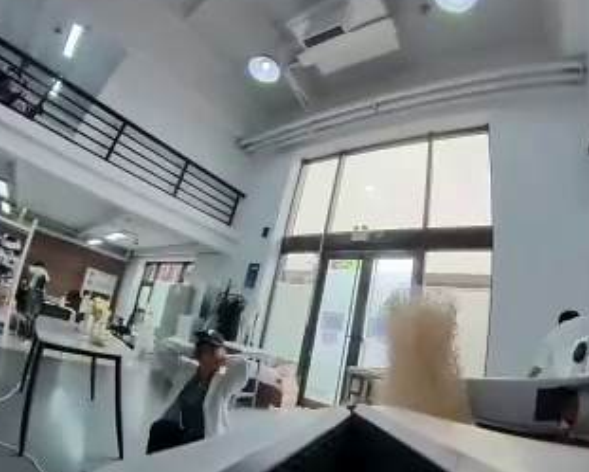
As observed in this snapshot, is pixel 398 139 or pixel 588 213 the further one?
pixel 398 139

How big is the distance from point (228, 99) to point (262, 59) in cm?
107.2

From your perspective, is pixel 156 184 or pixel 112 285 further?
pixel 112 285

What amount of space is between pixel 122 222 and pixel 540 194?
6011mm

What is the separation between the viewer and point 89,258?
5119 mm

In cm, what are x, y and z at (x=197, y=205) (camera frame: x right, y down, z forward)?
(-158.2, -50.6, 469.5)

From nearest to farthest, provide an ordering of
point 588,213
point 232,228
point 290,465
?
1. point 290,465
2. point 588,213
3. point 232,228

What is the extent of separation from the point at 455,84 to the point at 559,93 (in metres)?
1.46

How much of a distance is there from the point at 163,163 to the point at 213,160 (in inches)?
34.20

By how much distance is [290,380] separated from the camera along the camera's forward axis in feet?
10.96

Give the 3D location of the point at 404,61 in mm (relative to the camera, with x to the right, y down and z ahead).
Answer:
(1561, -2688, 3834)

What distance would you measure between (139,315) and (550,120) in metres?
7.23

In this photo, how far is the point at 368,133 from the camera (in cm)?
417.3

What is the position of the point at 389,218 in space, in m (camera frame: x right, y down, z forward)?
(1.254, -0.245, 3.689)

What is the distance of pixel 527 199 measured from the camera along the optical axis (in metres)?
2.57

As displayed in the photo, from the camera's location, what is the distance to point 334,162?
4637 millimetres

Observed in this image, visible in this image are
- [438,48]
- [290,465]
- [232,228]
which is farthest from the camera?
[232,228]

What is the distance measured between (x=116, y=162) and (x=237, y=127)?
6.852ft

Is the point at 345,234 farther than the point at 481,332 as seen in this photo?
Yes

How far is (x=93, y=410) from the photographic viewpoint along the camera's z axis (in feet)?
6.43

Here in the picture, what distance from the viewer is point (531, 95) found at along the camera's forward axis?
9.567 feet

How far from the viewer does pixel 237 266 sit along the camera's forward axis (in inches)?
179.38

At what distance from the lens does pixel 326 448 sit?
79 millimetres
